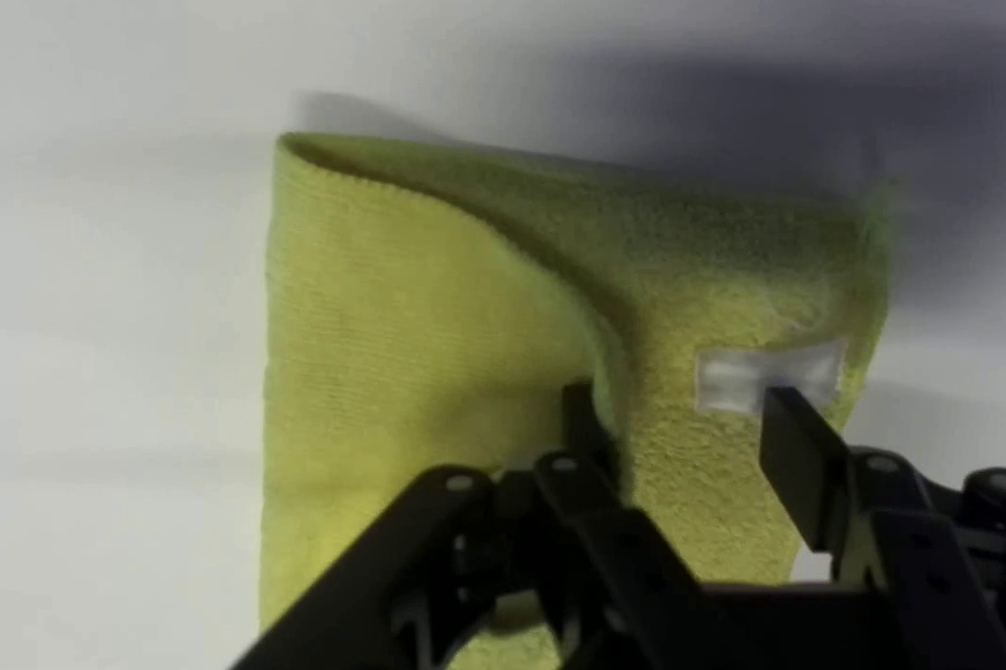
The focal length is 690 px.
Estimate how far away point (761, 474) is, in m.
0.181
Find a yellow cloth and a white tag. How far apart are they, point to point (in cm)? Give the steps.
Yellow cloth: at (490, 275), depth ≈ 16.5 cm
White tag: at (738, 373), depth ≈ 17.2 cm
Difference in the image plane ≈ 6.5 cm
Depth difference = 17.2 - 16.5 = 0.7 cm
Distance = √(difference in the image plane² + depth difference²) = √(6.5² + 0.7²) = 6.5 cm
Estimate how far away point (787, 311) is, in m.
0.166
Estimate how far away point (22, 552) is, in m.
0.218
